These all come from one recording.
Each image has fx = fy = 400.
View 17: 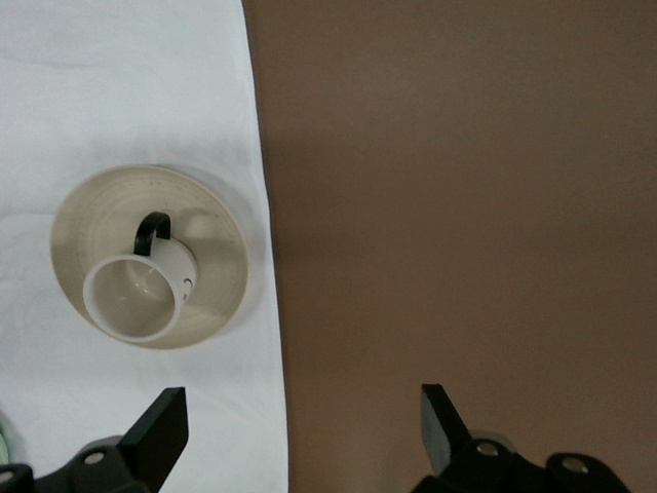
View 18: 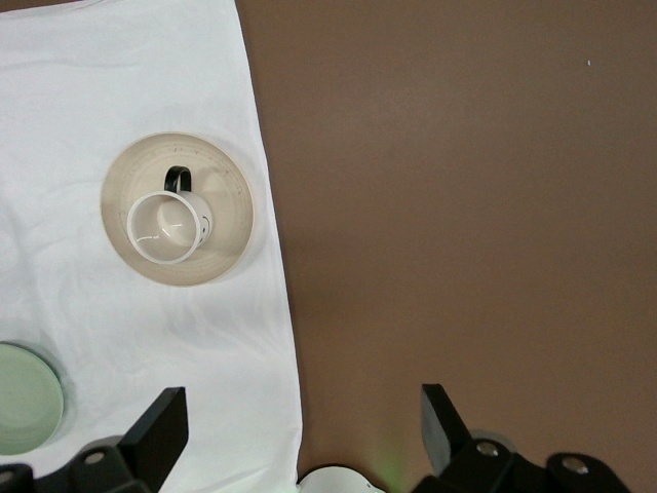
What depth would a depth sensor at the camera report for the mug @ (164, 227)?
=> The mug @ (164, 227) appears at a camera distance of 59.8 centimetres.
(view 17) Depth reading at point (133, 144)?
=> The image puts point (133, 144) at a depth of 43.8 centimetres.
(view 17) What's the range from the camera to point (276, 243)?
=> The range from the camera to point (276, 243) is 47.6 centimetres.
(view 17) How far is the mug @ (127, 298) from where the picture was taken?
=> In camera coordinates, the mug @ (127, 298) has a depth of 47.4 centimetres.
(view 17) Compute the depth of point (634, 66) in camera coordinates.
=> Seen from the camera, point (634, 66) lies at a depth of 42.0 centimetres.
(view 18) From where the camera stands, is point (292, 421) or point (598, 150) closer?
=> In the comparison between point (292, 421) and point (598, 150), the closer to the camera is point (598, 150).
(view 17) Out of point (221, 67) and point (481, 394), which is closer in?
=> Between point (221, 67) and point (481, 394), the one that comes first in depth is point (221, 67).
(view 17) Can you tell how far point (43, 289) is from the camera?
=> Point (43, 289) sits 48.9 centimetres from the camera.
